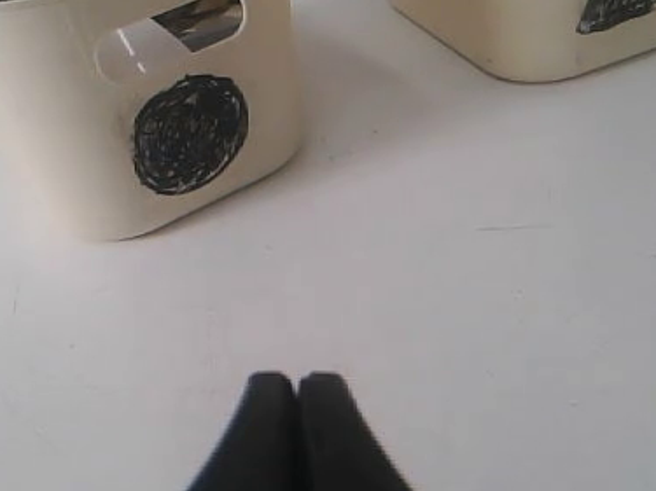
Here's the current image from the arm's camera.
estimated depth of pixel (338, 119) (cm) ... 53.3
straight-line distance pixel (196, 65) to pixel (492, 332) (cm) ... 19.0
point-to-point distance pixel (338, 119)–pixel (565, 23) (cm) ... 14.3
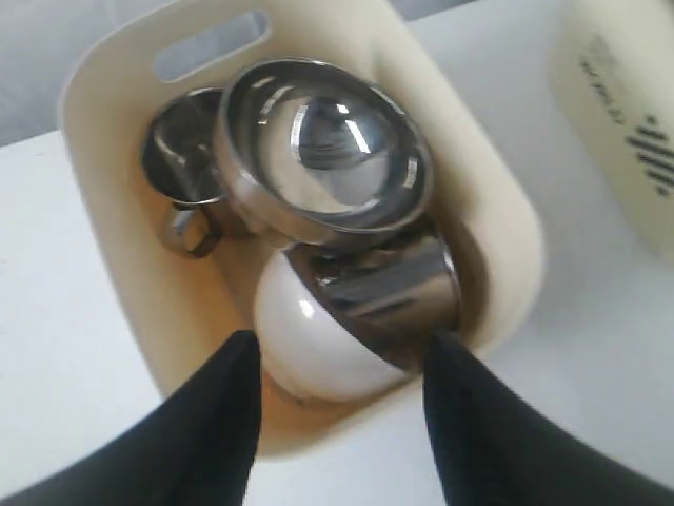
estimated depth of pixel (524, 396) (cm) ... 8.7
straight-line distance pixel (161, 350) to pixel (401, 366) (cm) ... 11.7
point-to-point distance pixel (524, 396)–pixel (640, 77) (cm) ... 27.8
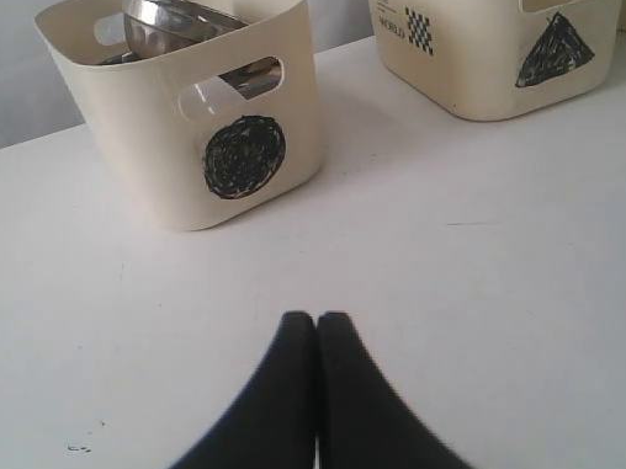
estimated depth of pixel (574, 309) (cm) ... 34.1
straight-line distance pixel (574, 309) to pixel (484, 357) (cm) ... 6.1
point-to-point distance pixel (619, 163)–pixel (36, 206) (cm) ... 48.1
